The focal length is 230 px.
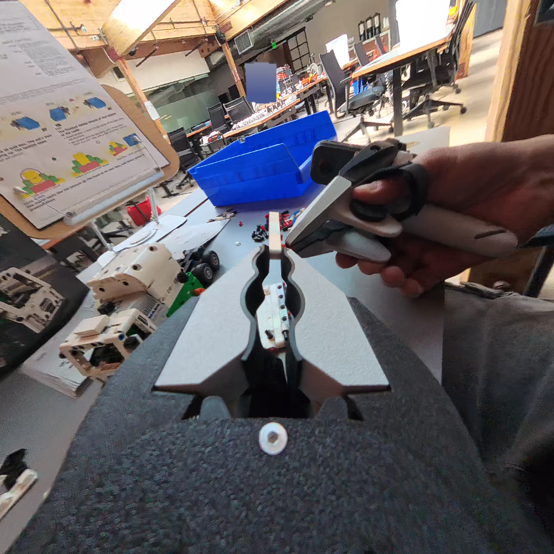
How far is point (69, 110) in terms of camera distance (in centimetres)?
47.2

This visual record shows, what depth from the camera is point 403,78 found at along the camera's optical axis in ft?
10.387

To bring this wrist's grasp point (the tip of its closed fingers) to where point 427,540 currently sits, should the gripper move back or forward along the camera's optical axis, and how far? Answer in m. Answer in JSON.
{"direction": "back", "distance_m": 0.115}

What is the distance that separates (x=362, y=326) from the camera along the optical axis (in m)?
0.083

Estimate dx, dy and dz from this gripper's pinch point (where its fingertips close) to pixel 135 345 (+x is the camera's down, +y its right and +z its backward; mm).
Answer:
(71, -118, -41)

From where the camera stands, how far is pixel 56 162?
0.444 m

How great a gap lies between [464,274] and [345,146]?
3.028 feet

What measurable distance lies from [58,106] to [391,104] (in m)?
3.970

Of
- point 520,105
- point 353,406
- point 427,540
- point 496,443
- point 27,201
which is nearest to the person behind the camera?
point 427,540

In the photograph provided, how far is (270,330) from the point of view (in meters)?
0.224

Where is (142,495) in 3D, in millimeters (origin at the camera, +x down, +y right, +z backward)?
(39, -24, -42)

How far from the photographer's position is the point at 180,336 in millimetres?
79

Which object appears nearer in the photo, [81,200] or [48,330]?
[48,330]

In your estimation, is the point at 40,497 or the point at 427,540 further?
the point at 40,497

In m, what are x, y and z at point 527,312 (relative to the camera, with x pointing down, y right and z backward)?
(0.046, 0.328, -0.304)

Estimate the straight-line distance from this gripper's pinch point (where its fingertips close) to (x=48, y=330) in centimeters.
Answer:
45.1

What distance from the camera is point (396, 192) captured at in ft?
0.520

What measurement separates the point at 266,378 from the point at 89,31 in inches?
316.14

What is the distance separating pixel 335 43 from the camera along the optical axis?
4.910 meters

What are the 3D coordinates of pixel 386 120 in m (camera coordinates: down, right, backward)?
(-2.127, 1.488, -3.158)

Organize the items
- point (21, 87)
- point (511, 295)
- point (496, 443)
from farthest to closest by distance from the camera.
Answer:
point (21, 87)
point (511, 295)
point (496, 443)

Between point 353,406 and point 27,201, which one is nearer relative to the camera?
point 353,406

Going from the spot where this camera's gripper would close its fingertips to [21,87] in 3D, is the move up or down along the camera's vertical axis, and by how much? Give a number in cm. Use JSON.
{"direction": "up", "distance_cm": 34.8}

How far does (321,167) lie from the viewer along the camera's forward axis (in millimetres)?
263

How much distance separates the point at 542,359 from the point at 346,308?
325 mm

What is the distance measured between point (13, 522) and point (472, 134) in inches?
125.38

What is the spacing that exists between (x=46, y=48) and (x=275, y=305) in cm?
72.9
